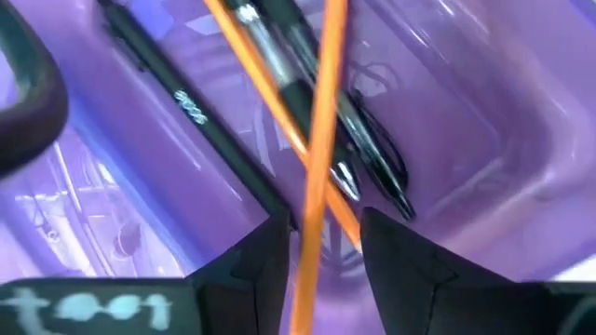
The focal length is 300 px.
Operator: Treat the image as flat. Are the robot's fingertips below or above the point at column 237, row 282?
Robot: above
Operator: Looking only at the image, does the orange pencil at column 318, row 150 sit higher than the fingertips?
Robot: yes
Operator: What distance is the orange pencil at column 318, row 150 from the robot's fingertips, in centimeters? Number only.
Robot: 2.6
